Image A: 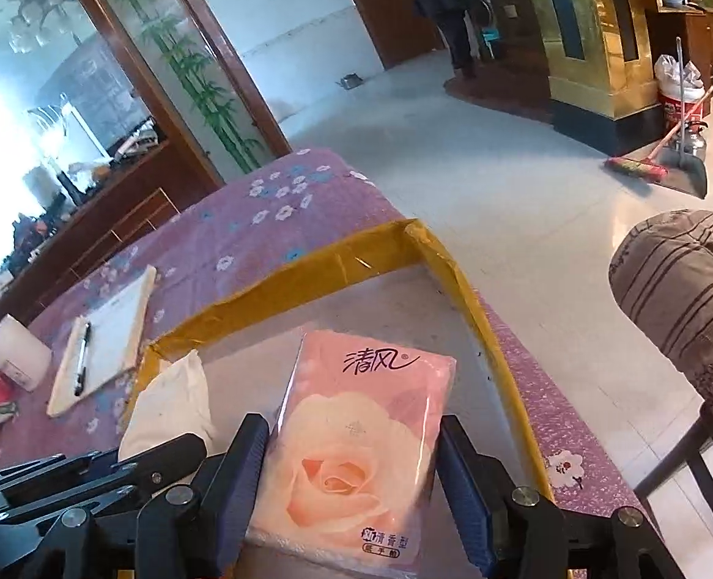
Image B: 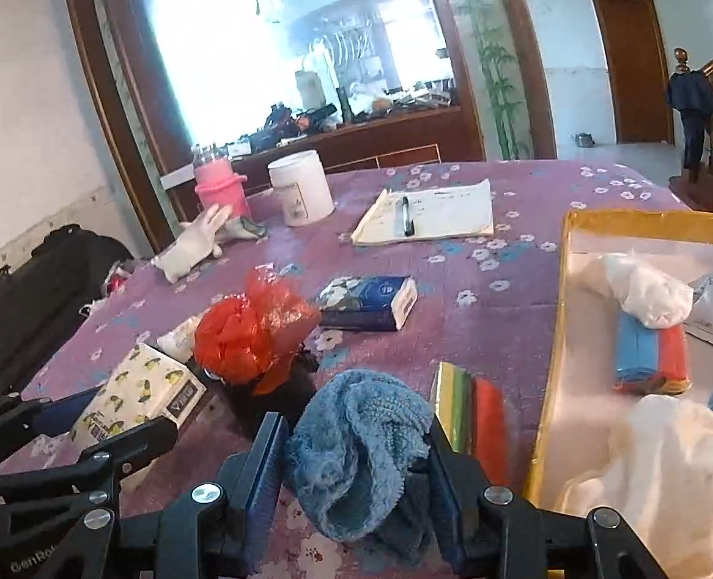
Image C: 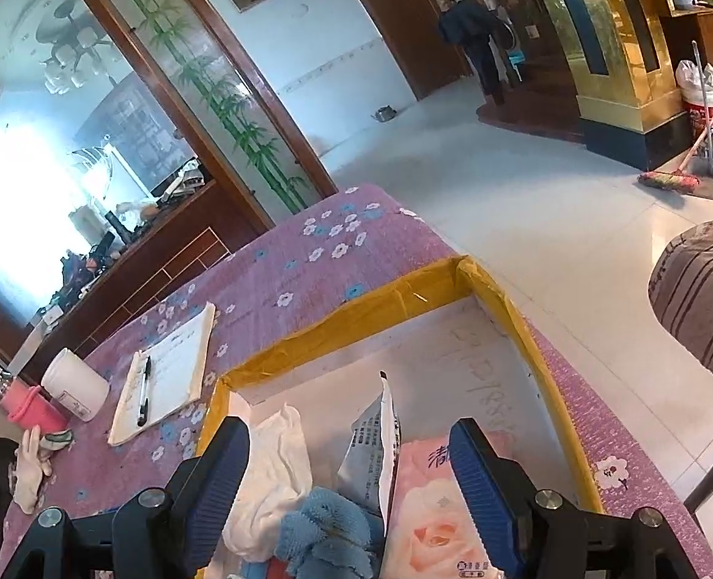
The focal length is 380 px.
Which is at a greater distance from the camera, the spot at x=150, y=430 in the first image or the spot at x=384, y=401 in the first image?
The spot at x=150, y=430 in the first image is the more distant one.
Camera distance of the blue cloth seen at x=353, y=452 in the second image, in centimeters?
About 9.4cm from the camera.
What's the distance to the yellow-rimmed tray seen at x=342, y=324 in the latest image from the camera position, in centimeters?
About 27.4cm.
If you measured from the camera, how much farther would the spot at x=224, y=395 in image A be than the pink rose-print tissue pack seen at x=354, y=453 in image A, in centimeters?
Around 14.3cm, I think.
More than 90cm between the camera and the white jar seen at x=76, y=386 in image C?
no
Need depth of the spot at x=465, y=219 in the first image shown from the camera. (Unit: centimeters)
Estimated at 150.7cm.
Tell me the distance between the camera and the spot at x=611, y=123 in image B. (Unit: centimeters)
342.9cm, roughly.
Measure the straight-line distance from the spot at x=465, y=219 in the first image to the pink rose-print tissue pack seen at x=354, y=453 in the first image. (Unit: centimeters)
151.6cm or so.
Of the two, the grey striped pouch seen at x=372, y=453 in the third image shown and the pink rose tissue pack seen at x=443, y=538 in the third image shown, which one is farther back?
I'd go with the grey striped pouch.
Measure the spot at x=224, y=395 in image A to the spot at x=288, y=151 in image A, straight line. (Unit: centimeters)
104.0cm
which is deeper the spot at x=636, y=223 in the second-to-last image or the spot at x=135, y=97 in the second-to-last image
It's the spot at x=135, y=97 in the second-to-last image.
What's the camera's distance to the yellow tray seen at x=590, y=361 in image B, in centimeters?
I'd estimate 19.9cm.
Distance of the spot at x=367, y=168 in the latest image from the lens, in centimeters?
308.7cm or so.
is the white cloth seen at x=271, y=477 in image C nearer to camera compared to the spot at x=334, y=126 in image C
yes
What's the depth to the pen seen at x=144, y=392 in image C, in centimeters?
Depth: 43.4cm.
